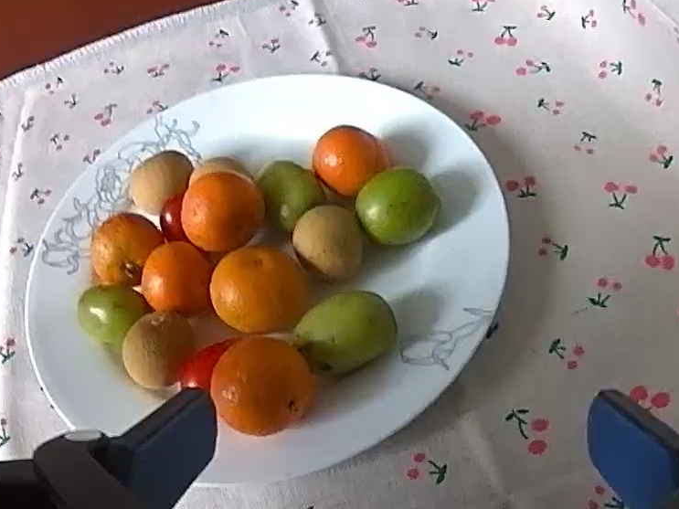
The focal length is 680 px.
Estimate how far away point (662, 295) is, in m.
0.253
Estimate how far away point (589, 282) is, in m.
0.262
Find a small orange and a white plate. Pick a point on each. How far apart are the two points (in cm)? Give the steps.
Small orange: at (179, 273), depth ~ 25.0 cm
White plate: at (443, 281), depth ~ 25.7 cm
Offset in the image plane ~ 10.1 cm
Depth offset = 25.7 - 25.0 = 0.7 cm
Total distance = sqrt(offset in the image plane**2 + depth offset**2) = sqrt(10.1**2 + 0.7**2) = 10.1 cm
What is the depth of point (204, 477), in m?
0.213
